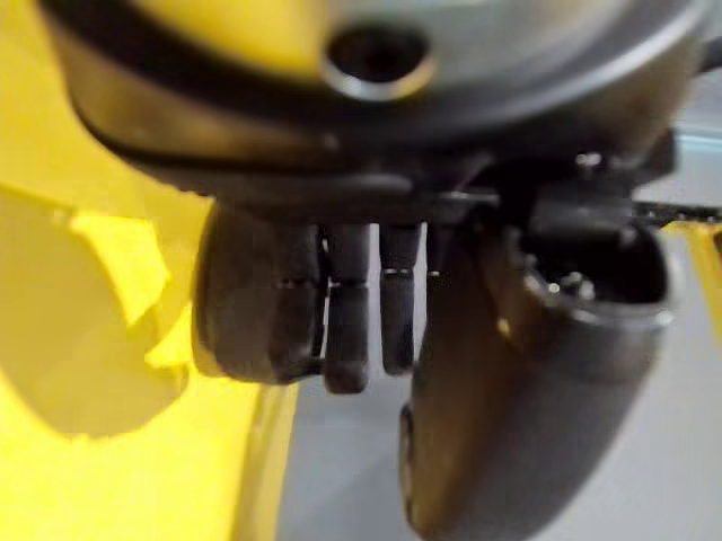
1. Give the depth of the spot at [477, 505] relative to the camera.
[A] 200 mm
[B] 67 mm
[C] 39 mm
[D] 116 mm
B
2. Work out how far the spot at [31, 265] is from the camera's viewpoint.
[A] 89 mm
[B] 195 mm
A
3. depth from camera for the spot at [54, 418]
[A] 98 mm
[B] 782 mm
[C] 391 mm
[D] 195 mm
A
4. Which one's nearer, the spot at [49, 193] or the spot at [660, 150]?
[A] the spot at [660, 150]
[B] the spot at [49, 193]
A
5. Compute the depth of the spot at [468, 478] in camera coordinates.
[A] 64 mm
[B] 35 mm
A
6. Can you estimate how far the spot at [468, 478] is from the spot at [660, 150]?
[A] 65 mm
[B] 128 mm
A
7. Find the distance between the spot at [51, 131] and the camera.
[A] 93 mm
[B] 158 mm
A
